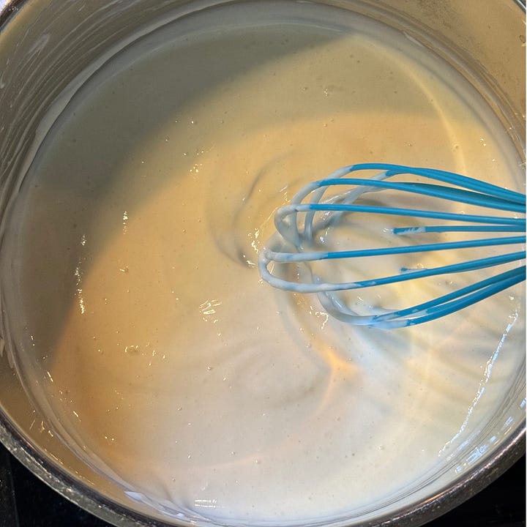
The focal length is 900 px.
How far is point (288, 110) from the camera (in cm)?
41.0
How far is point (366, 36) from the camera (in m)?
0.425
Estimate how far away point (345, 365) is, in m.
0.389
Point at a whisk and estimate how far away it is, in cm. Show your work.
Position in the image: (359, 207)
Edge pixels: (260, 251), (524, 231)
Span in pixels = √((524 - 260)² + (251 - 231)²) = 265 px
Actual span ≈ 10.5 cm
Depth = focal length · actual span / span in pixels = 900 · 10.5 / 265 = 35.7 cm
